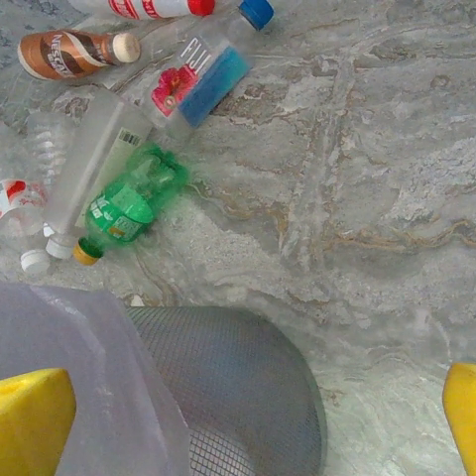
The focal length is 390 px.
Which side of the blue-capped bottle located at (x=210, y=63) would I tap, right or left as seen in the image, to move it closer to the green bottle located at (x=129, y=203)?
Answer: right
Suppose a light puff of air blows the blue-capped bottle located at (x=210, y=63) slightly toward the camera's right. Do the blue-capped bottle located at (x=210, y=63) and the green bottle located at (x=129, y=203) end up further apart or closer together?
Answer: further apart
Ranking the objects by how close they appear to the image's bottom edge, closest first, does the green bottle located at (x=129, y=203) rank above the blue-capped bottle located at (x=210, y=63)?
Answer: yes
